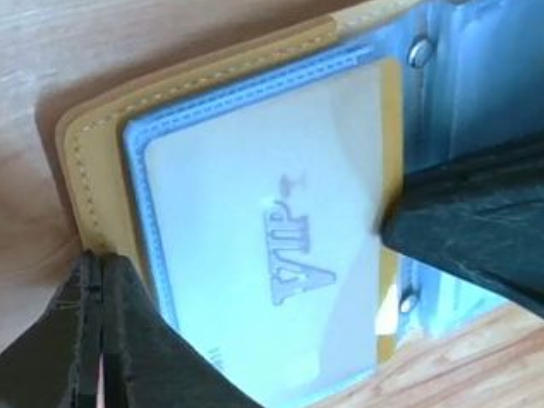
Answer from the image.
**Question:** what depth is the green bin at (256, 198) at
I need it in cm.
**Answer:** No green bin in this image

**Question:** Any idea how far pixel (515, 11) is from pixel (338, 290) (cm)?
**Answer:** 7.2

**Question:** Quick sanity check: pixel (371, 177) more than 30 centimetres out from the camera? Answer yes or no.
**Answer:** No

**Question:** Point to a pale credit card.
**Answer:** (259, 227)

